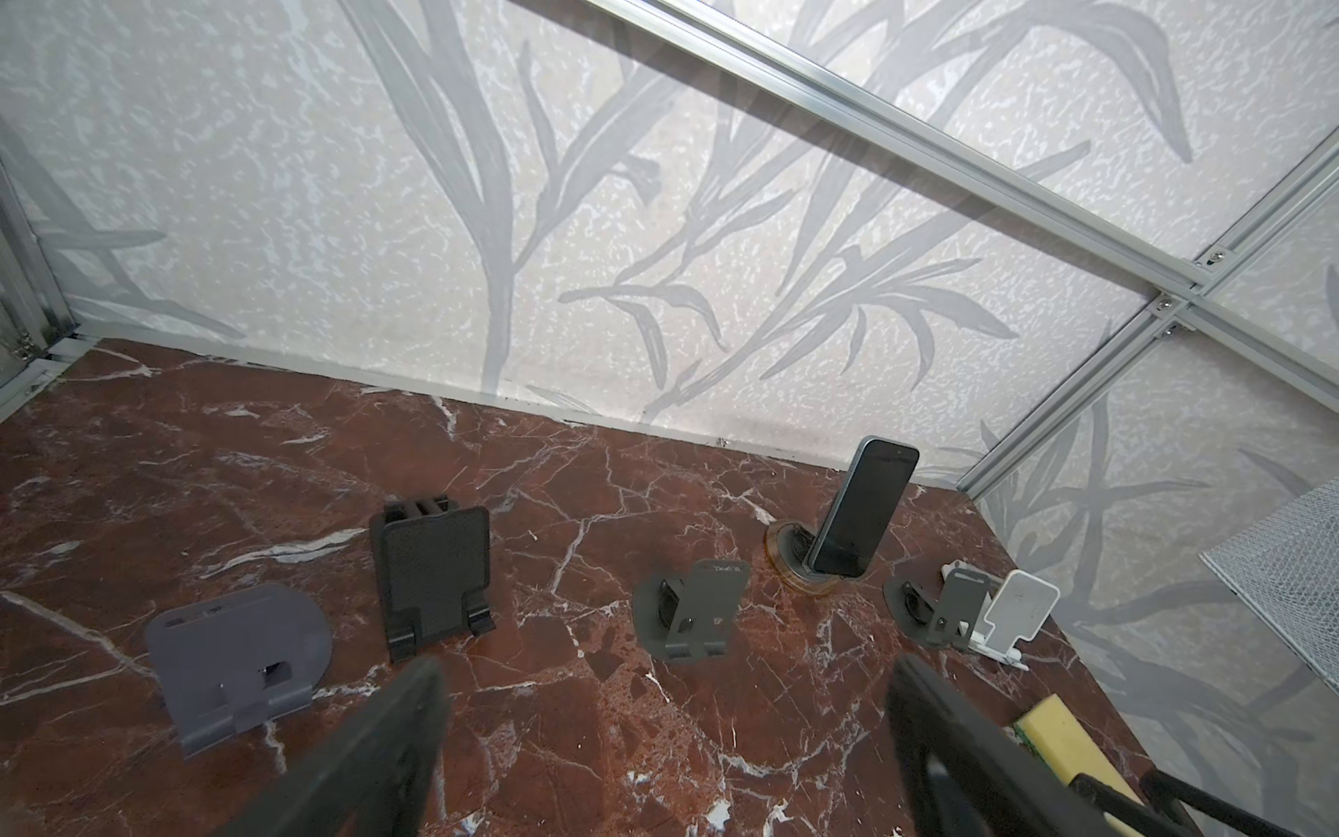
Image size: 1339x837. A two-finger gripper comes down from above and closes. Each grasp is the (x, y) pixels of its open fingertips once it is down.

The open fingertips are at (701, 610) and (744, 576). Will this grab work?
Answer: No

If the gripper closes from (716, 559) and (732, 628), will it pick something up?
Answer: Yes

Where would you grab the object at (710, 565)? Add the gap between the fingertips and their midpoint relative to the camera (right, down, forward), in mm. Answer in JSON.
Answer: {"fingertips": [[683, 557], [742, 627]], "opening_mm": 71, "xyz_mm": [38, 138, 396]}

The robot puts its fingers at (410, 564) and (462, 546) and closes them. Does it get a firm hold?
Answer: No

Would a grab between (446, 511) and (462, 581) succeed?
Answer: Yes

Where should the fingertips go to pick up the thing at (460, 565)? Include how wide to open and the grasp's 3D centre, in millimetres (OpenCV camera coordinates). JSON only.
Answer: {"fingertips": [[369, 569], [496, 542]], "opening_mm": 81, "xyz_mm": [-163, 91, 332]}

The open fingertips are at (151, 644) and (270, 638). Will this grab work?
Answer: No

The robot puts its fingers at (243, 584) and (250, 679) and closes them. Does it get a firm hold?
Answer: Yes

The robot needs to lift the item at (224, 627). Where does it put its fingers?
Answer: [[143, 647], [308, 624]]

